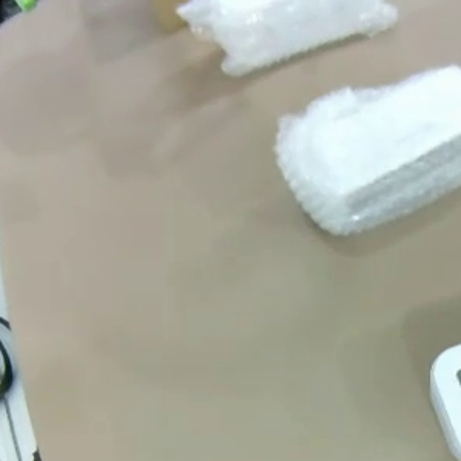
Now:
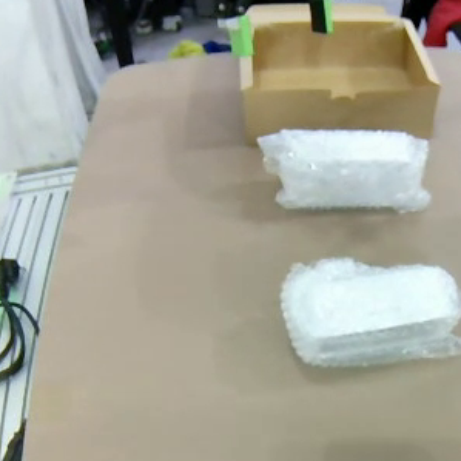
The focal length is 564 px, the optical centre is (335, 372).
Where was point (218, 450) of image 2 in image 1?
[273, 378]
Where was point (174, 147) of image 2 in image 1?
[85, 69]
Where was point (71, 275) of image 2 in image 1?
[22, 251]
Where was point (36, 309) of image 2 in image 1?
[4, 309]
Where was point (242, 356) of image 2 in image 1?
[257, 256]
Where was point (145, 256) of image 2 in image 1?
[97, 193]
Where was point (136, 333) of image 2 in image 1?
[120, 281]
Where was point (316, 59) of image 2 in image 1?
out of view
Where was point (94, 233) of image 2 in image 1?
[30, 195]
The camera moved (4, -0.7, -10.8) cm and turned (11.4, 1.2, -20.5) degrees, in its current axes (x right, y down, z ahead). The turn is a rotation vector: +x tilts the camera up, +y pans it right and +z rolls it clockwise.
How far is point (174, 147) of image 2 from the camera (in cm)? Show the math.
Same point in image 1: (85, 69)
Lens distortion: too large to triangulate
Estimated depth ≈ 67.4 cm
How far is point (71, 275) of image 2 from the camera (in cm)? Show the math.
Same point in image 1: (22, 251)
Lens distortion: too large to triangulate
Estimated depth ≈ 57.2 cm
